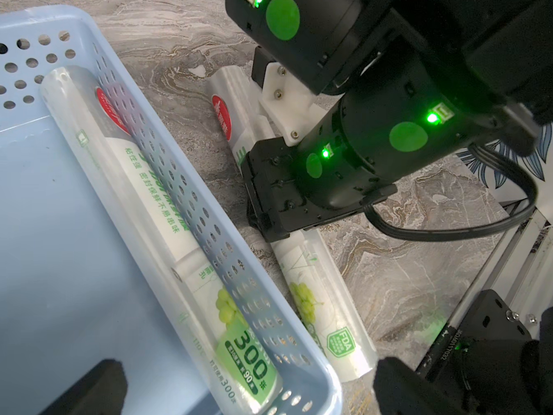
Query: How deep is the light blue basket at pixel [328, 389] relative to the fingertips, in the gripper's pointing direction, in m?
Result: 0.045 m
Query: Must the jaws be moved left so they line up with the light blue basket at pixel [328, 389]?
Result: no
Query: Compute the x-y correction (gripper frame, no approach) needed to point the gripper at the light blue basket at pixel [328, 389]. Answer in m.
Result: 0.047 m to the right / 0.074 m down
